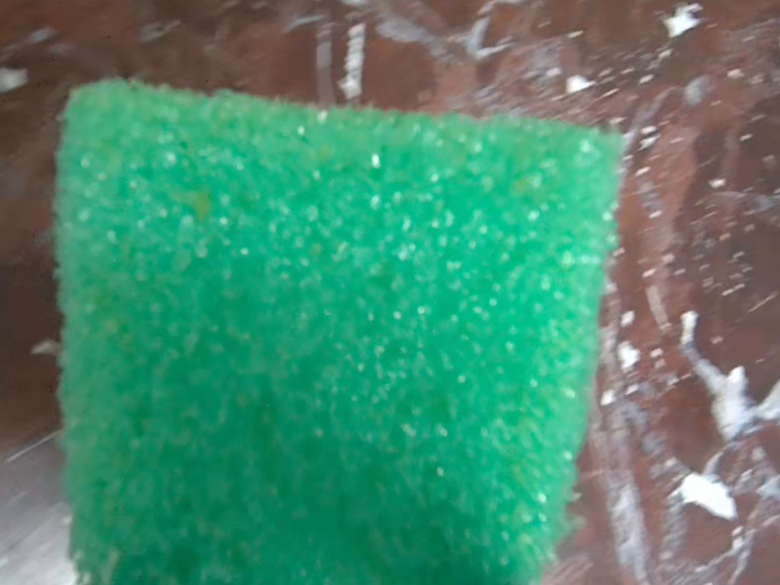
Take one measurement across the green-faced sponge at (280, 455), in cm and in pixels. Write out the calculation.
Real size ≈ 6.4 cm
Edges: (62, 442), (576, 475)
Size in pixels = sqrt((576 - 62)^2 + (475 - 442)^2) = 515 px
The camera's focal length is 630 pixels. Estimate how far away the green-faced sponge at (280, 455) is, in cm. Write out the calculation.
Depth = focal length * real size / size in pixels = 630 * 6.4 / 515 = 7.8 cm
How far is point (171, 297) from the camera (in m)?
0.07
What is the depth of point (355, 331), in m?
0.07
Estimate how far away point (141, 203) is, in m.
0.07
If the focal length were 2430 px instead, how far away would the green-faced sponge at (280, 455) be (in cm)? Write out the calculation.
Depth = focal length * real size / size in pixels = 2430 * 6.4 / 515 = 30.2 cm
